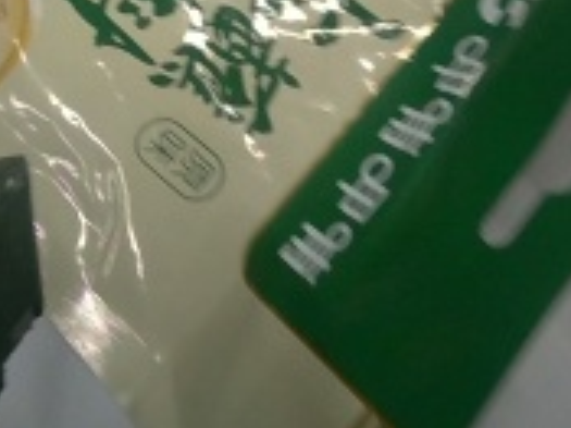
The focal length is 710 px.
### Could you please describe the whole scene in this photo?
This is a slightly blurry close-up of packaging with shiny, wrinkled clear plastic over a pale surface printed with stylised characters and a small rounded emblem. A panel with white lettering and a slot-shaped opening lies at an angle on the right. A dark object shows at the left edge.

### What is the distance between the camera and the green header at [494, 178] in m? A rough figure will do.
Around 0.09m

### depth from camera for the surface at [350, 230]
Report lengths in m. A rough figure will do.
Around 0.11m

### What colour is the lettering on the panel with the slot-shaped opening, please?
White.

### Depth reading at the surface at [17, 138] in m? A rough figure will do.
Around 0.13m

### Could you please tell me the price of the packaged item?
I can't tell from the photo.

